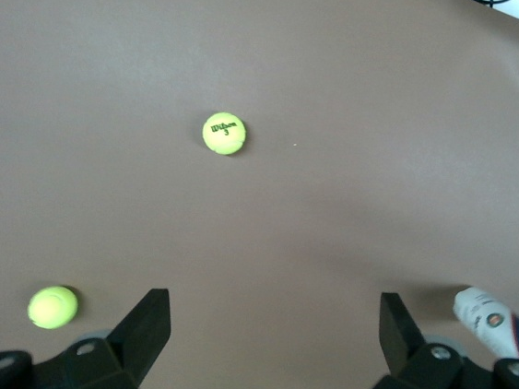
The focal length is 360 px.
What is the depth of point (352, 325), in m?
0.69
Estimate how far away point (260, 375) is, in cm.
69.0
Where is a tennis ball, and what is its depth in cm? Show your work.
Pixel: (224, 131)
Edges: (203, 133), (245, 133)
Size in the image = 245 - 203 = 42 px
Actual size: about 6.8 cm
Depth = focal length * actual size / size in the image = 360 * 6.8 / 42 = 58.3 cm
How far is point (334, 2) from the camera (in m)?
0.62
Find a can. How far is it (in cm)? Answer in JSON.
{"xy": [511, 338], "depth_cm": 54.5}
